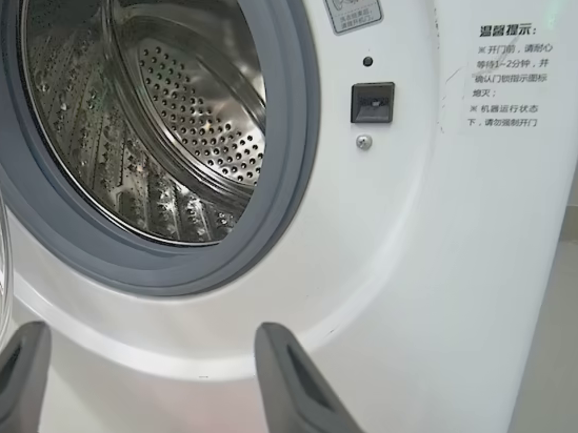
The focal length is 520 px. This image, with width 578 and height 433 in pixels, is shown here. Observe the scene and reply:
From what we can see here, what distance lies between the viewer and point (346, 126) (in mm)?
335

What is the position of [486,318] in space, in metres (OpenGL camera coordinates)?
(0.110, -0.060, -0.337)

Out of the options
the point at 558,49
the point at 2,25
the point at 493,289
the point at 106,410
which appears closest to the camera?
the point at 558,49

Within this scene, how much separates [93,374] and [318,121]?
1.171ft

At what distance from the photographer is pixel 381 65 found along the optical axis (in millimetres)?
313

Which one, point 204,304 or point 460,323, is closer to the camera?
point 460,323

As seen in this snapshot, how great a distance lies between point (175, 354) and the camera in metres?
0.472

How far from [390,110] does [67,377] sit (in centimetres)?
43.7

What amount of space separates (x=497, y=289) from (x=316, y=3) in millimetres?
189

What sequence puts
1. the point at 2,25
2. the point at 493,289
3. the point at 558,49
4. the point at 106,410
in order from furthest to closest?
the point at 106,410
the point at 2,25
the point at 493,289
the point at 558,49

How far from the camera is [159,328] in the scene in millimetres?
468

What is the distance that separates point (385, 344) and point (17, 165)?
1.199 ft

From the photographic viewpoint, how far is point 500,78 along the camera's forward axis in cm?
28.2

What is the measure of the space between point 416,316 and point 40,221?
0.338m

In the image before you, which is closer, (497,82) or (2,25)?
(497,82)

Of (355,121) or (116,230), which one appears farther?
(116,230)

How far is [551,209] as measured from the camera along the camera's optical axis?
0.301 metres

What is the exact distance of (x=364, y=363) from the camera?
1.247ft

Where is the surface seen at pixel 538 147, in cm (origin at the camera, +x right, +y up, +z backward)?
(11.5, 3.2, -29.0)

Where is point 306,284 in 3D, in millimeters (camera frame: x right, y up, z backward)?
(11, -50, -392)

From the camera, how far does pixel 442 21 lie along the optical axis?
0.279 metres

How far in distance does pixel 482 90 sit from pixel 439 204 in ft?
0.205

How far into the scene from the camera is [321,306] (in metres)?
0.392
